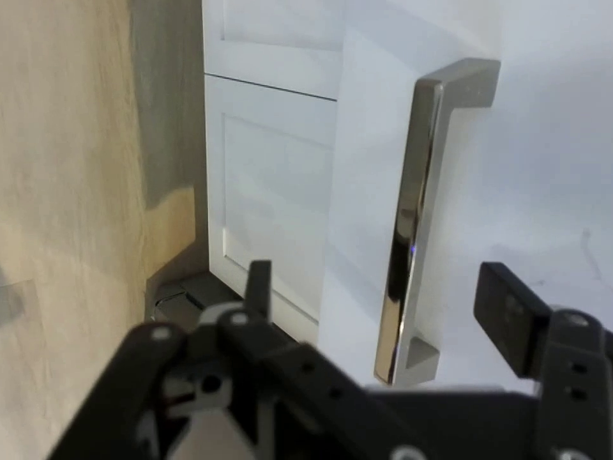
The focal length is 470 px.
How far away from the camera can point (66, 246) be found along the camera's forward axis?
0.82 m

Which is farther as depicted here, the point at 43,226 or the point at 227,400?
the point at 43,226

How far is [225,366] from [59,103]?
765 millimetres

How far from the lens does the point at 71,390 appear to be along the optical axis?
3.020 ft

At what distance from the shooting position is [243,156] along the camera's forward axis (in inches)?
29.45

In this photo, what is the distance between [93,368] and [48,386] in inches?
3.31

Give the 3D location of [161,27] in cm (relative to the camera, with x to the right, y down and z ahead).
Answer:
(-25.2, -35.1, 80.4)

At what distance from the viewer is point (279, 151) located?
2.196ft

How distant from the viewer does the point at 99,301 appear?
0.90m

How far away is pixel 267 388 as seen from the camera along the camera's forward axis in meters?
0.10

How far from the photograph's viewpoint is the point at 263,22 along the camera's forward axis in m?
0.63

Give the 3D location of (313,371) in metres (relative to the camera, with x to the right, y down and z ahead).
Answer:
(0.001, 0.028, 0.092)

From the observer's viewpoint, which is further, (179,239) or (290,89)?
(179,239)

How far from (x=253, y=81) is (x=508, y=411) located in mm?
646

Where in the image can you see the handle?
[412,224]

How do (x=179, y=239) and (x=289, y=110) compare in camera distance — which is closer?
(x=289, y=110)

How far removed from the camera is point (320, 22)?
55.4 centimetres

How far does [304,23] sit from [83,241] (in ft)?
1.81
